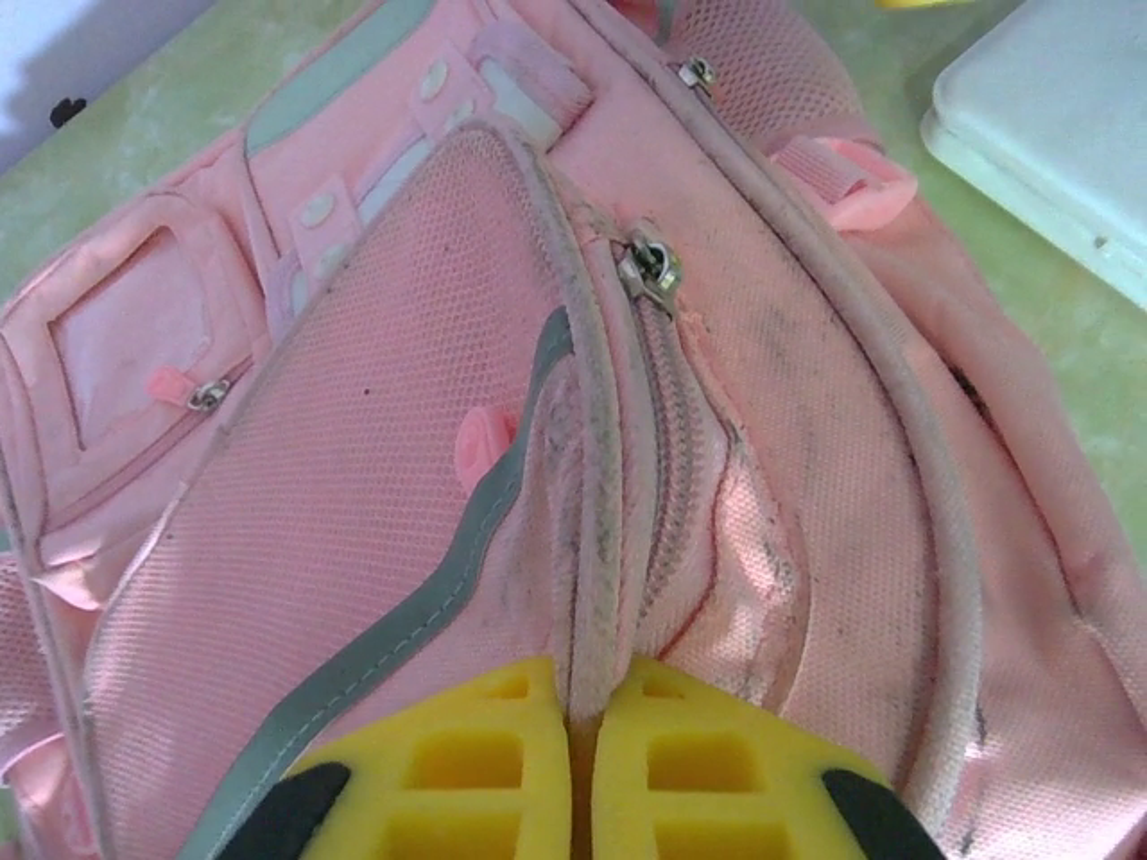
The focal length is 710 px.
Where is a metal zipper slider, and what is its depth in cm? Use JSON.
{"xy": [651, 267], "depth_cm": 11.4}
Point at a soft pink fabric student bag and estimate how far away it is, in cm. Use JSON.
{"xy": [556, 335], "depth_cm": 10.3}
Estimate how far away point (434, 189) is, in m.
0.148
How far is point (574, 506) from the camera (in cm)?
8.6
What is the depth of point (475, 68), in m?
0.221
